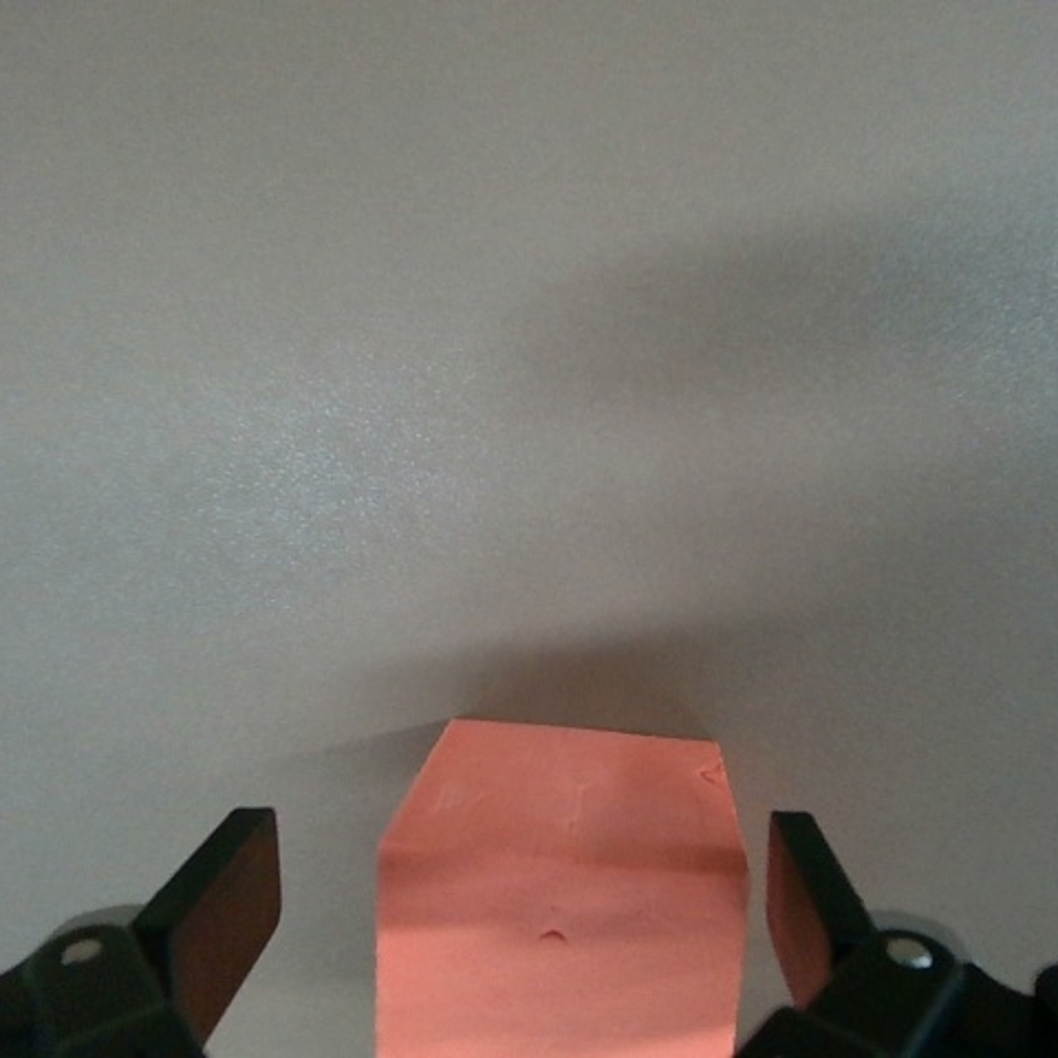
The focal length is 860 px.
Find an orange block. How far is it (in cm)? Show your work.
Pixel: (558, 882)
Endpoints: (378, 888), (748, 888)
Apparent size = 748 - 378 = 370 px
Actual size ~ 6.1 cm
Distance = focal length * actual size / apparent size = 860 * 6.1 / 370 = 14.2 cm
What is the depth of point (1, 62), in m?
0.18
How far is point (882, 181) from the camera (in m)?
0.17
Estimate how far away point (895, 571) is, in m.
0.19
